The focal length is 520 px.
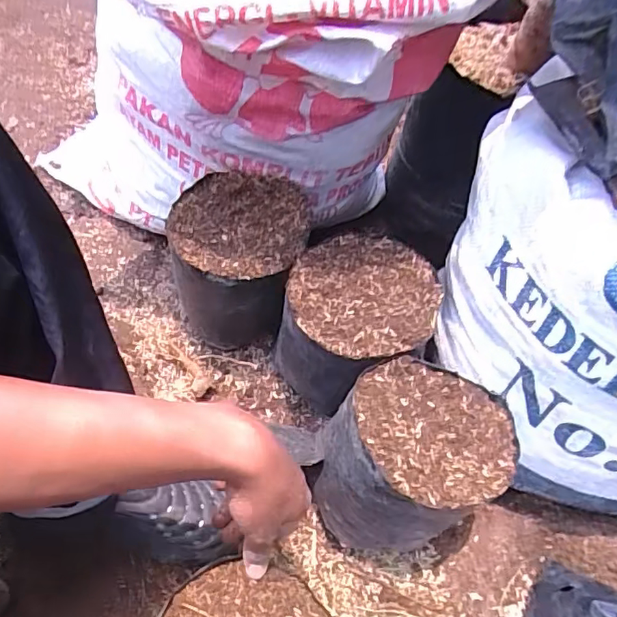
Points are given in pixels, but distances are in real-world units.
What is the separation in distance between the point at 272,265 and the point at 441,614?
408 millimetres

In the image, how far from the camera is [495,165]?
1.753 feet

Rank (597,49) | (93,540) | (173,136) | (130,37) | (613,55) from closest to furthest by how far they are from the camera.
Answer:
(613,55) → (597,49) → (93,540) → (130,37) → (173,136)

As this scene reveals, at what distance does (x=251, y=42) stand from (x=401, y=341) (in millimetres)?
301

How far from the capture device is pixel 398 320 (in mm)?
565

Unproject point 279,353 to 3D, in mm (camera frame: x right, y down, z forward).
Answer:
(-41, 59, 647)

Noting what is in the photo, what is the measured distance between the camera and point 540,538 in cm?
62.2

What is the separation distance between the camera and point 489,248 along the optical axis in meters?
0.54

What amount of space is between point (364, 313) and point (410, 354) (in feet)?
0.21

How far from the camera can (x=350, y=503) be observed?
1.691 feet

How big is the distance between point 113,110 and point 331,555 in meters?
0.61

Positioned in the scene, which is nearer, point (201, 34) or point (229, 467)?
point (229, 467)

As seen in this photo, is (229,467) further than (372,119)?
No

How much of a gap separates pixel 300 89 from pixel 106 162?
0.35 metres

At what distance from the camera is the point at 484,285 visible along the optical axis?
1.803ft

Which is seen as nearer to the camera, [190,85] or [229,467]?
[229,467]

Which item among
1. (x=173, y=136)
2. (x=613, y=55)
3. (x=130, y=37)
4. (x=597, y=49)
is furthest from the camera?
(x=173, y=136)

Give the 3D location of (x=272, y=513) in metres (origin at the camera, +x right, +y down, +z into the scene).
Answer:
(-0.027, 0.145, 0.354)

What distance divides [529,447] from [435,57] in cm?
39.3

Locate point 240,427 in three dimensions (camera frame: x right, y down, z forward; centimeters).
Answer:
(-4.7, 8.0, 33.8)

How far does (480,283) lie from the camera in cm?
55.6

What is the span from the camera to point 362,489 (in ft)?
1.60

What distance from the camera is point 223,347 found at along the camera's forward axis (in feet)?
2.27
